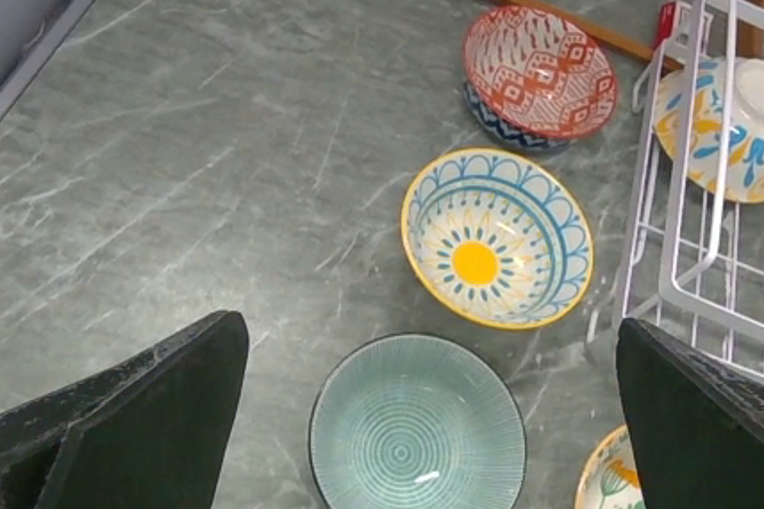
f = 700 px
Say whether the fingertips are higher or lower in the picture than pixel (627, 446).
Higher.

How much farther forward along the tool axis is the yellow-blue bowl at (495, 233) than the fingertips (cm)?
23.0 cm.

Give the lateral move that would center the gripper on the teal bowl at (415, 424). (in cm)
1.5 cm left.

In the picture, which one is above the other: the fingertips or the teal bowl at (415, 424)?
The fingertips.

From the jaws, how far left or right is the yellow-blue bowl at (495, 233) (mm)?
36 mm right.

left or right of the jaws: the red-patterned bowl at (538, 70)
Right.

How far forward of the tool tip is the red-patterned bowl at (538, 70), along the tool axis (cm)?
37.3 cm.

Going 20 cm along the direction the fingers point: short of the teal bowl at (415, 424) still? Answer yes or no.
No.

